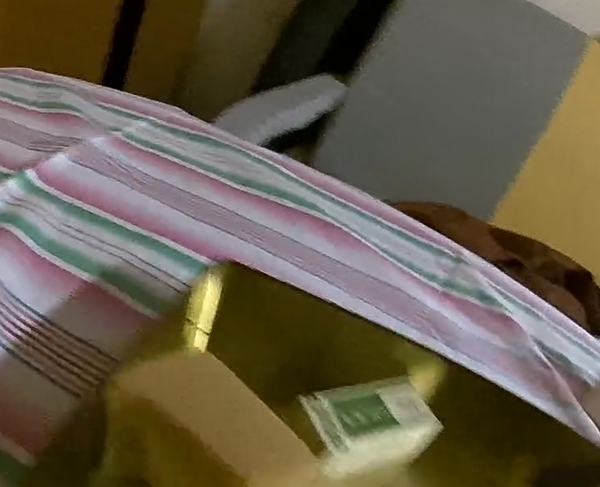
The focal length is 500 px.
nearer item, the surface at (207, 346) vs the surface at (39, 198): the surface at (207, 346)
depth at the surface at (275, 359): 267 millimetres
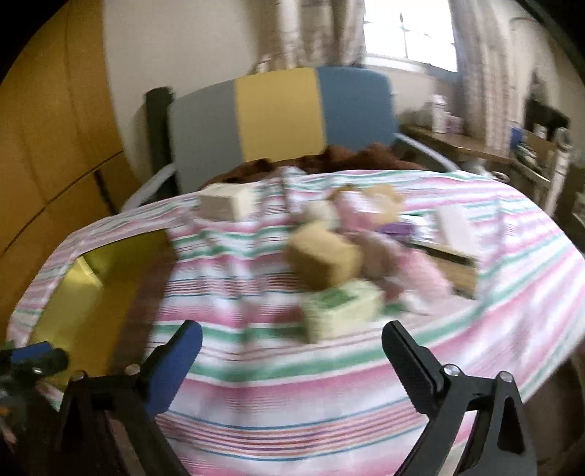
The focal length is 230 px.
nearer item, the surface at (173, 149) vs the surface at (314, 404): the surface at (314, 404)
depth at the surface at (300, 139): 915 millimetres
